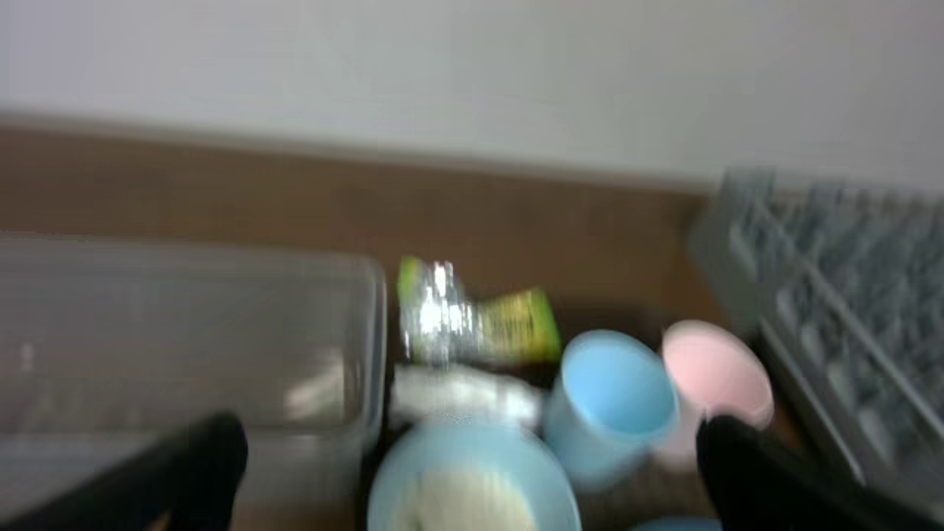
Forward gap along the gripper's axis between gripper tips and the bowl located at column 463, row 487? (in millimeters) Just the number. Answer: 143
